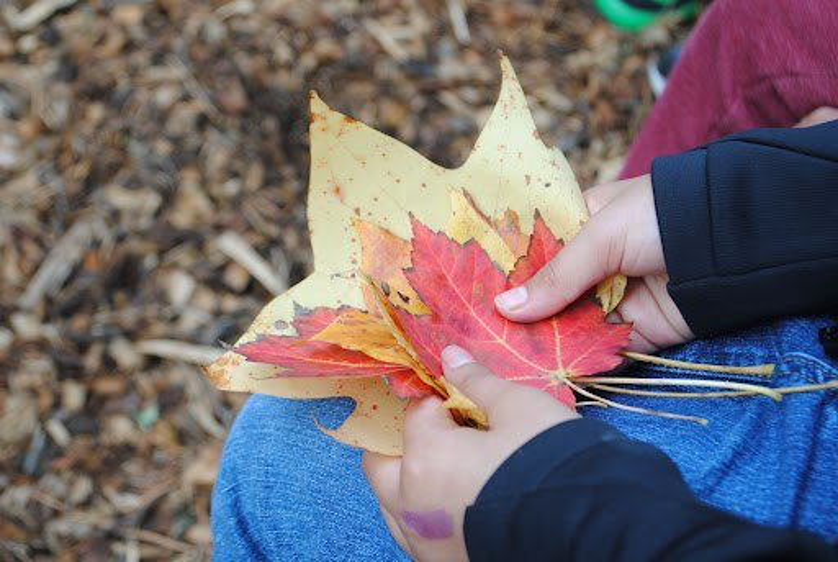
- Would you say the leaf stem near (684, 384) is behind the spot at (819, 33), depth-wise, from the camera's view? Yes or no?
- no
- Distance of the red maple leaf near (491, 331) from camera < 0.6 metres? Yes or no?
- yes
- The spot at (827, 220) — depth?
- 31.1 centimetres
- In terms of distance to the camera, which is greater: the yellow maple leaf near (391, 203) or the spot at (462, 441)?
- the yellow maple leaf near (391, 203)
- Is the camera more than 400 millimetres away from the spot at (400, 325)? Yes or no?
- no
